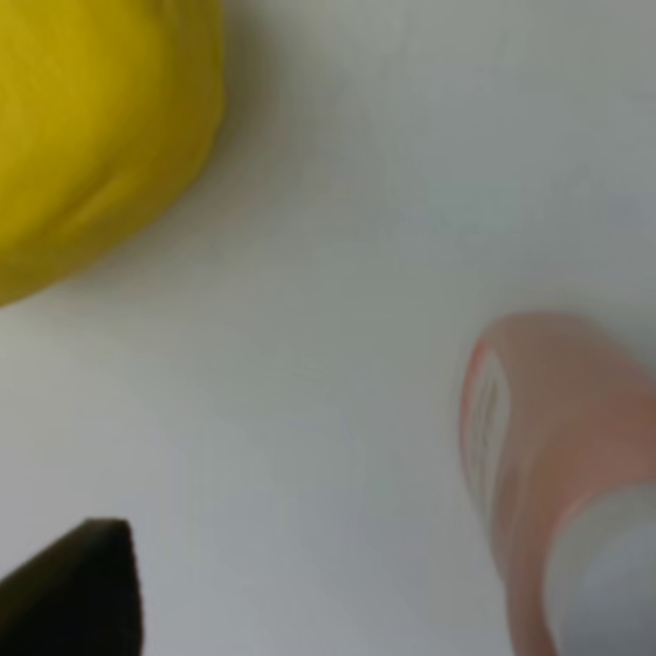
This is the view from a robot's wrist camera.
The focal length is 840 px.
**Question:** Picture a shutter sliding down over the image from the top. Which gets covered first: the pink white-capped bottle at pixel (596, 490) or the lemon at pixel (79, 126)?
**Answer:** the lemon

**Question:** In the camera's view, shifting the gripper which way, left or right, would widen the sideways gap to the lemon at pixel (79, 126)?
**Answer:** right

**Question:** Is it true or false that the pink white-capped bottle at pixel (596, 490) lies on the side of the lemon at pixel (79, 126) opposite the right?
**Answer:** false

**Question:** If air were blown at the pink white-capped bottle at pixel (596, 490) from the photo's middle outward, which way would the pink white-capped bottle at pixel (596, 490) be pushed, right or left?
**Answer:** right

